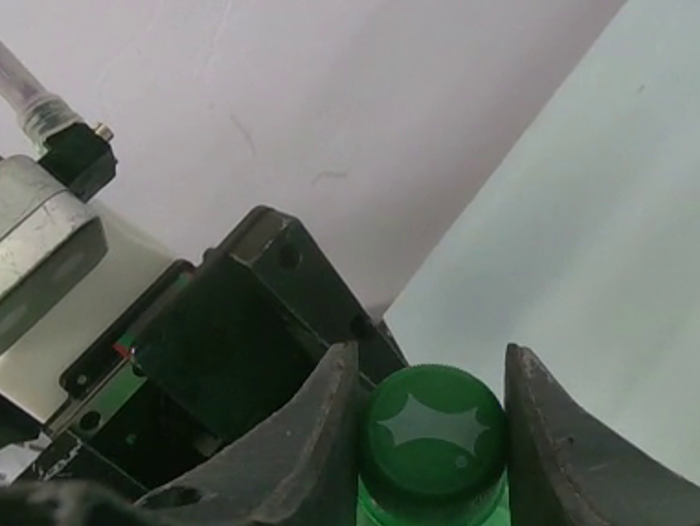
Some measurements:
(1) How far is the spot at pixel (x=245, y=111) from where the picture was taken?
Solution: 69.6 cm.
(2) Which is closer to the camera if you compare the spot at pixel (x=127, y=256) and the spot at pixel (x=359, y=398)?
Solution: The spot at pixel (x=359, y=398).
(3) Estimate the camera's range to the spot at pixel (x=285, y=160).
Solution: 72.7 cm.
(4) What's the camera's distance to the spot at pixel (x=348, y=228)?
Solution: 77.7 cm.
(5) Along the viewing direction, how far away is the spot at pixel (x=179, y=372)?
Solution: 21.7 cm.
